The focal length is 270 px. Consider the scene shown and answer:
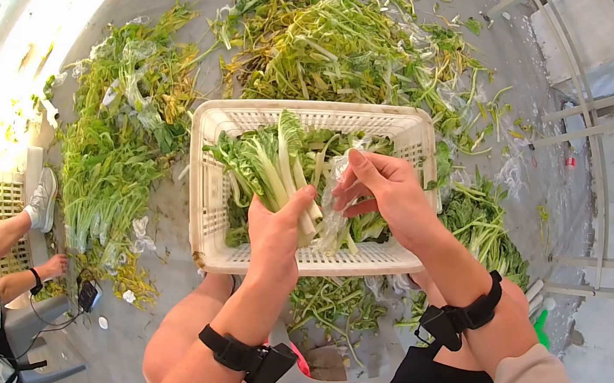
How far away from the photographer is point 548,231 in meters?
0.88

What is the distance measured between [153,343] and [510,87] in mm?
1503

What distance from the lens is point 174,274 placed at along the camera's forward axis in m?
0.81

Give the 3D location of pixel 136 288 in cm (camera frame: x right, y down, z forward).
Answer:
(-63.0, 35.5, 79.3)

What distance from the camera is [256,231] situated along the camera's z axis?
30.5cm

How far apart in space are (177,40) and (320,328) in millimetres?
1173

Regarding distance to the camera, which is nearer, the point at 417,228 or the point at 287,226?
the point at 417,228

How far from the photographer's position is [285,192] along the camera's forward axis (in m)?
0.34

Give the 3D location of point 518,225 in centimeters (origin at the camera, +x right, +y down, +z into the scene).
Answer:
(90.3, 14.8, 87.5)

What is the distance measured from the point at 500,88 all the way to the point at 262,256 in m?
1.22

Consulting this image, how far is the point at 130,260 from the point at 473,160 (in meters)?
1.32

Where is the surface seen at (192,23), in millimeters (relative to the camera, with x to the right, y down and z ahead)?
(-455, -660, 828)

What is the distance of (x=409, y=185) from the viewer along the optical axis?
0.908 ft

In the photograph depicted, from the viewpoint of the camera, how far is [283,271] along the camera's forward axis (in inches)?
11.25

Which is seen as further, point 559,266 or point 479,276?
point 559,266

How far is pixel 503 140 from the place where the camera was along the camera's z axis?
0.89 metres

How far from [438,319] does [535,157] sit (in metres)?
1.14

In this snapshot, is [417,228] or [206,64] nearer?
[417,228]

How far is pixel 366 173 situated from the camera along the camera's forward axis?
29.0 centimetres

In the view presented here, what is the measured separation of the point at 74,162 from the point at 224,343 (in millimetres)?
851

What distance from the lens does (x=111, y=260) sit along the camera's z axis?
75.6cm
